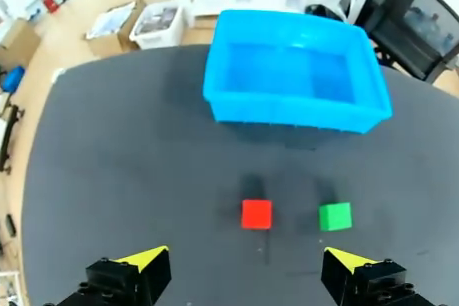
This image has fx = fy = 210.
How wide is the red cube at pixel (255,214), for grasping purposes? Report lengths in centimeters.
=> 3.4
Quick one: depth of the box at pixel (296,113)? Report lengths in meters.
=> 0.241
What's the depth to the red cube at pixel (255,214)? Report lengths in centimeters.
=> 22.5
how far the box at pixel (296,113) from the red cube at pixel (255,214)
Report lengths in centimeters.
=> 12.7
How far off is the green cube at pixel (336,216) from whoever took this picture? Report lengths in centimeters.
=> 22.6
